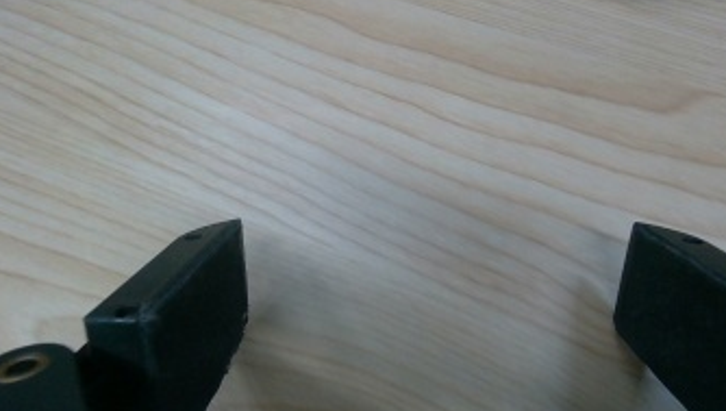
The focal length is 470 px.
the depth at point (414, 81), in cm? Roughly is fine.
About 14cm.
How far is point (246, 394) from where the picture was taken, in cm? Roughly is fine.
About 11cm.
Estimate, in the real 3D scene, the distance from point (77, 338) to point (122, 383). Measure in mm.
About 69mm.
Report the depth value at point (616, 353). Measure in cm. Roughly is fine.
About 11cm.
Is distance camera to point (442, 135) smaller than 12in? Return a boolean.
True
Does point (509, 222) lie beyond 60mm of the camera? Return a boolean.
True
